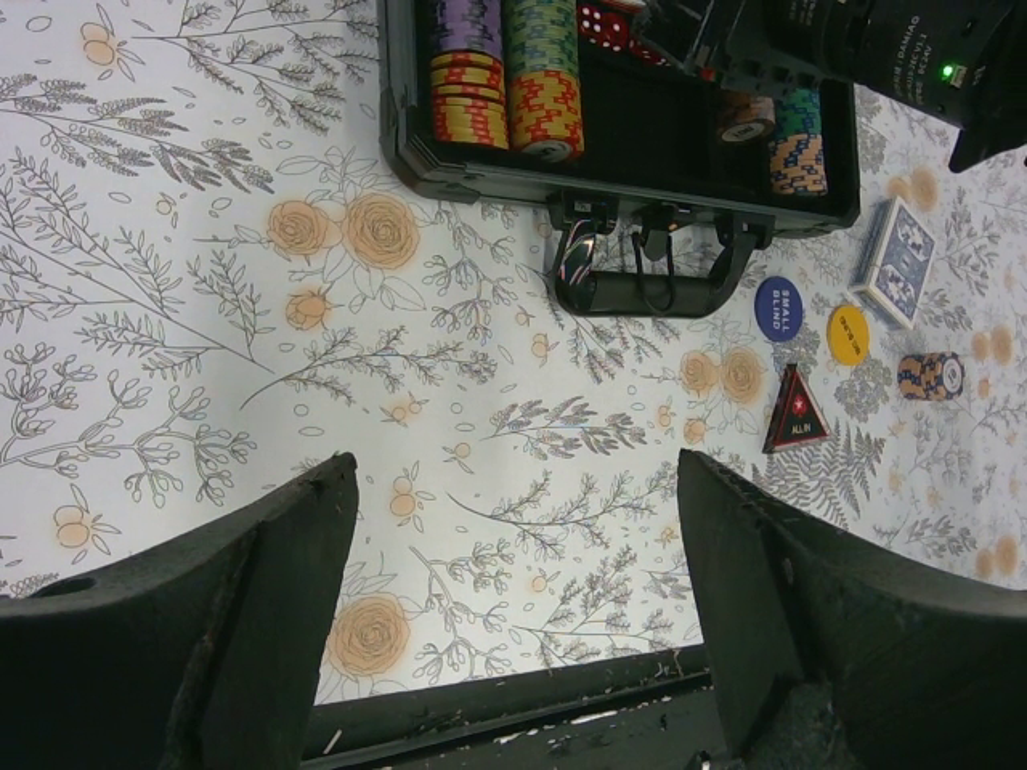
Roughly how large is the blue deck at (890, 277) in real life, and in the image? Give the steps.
Physical span ≈ 9.3 cm
Edges: (878, 317), (912, 213)
Span in pixels = sqrt((912 - 878)^2 + (317 - 213)^2) = 109 px
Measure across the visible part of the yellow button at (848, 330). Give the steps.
Physical span ≈ 4.8 cm
Edges: (848, 305), (848, 366)
Span in pixels = 366 - 305 = 61 px
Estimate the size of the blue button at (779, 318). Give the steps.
Physical span ≈ 4.8 cm
Edges: (779, 276), (779, 342)
Span in pixels = 342 - 276 = 66 px
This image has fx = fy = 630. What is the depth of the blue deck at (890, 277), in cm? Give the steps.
Depth = focal length * physical span / span in pixels = 630 * 9.3 / 109 = 53.8 cm
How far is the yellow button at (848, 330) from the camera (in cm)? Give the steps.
Depth = focal length * physical span / span in pixels = 630 * 4.8 / 61 = 49.6 cm
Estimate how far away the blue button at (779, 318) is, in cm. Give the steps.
Depth = focal length * physical span / span in pixels = 630 * 4.8 / 66 = 45.8 cm
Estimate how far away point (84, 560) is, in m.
0.254
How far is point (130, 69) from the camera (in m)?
0.269
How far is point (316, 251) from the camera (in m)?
0.304
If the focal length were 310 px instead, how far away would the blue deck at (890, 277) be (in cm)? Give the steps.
Depth = focal length * physical span / span in pixels = 310 * 9.3 / 109 = 26.4 cm
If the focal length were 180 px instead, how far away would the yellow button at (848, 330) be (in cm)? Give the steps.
Depth = focal length * physical span / span in pixels = 180 * 4.8 / 61 = 14.2 cm
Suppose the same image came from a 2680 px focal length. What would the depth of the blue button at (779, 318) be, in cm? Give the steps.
Depth = focal length * physical span / span in pixels = 2680 * 4.8 / 66 = 194.9 cm
